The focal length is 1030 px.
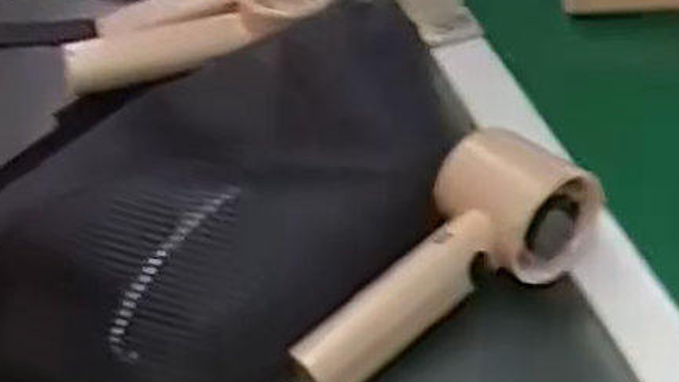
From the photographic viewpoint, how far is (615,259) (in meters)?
0.490

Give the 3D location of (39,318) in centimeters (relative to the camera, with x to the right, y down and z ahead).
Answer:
(-13.5, 5.8, 45.5)

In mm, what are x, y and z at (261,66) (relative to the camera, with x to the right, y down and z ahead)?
(-42, -68, 554)

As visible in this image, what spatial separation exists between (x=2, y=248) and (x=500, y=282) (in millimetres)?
226

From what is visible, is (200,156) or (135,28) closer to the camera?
(200,156)

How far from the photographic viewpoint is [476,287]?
0.467 m

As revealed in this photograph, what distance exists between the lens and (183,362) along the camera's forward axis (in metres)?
0.458

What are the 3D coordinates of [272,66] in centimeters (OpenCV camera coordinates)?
(-3.6, -6.7, 55.2)

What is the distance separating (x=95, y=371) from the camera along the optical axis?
0.455 metres

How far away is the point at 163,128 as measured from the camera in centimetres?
50.5

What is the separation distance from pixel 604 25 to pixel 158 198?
31.6cm

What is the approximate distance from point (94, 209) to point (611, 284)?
24.2 cm

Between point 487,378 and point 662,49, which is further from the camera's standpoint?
point 662,49

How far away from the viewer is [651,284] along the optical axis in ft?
1.578

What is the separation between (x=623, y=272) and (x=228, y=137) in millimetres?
198

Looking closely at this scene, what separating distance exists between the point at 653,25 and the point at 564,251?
8.23 inches

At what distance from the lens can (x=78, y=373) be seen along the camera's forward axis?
456 mm

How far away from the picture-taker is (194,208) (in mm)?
463

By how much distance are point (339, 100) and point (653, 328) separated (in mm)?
187

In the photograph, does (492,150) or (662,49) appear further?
(662,49)

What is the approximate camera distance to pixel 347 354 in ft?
1.464
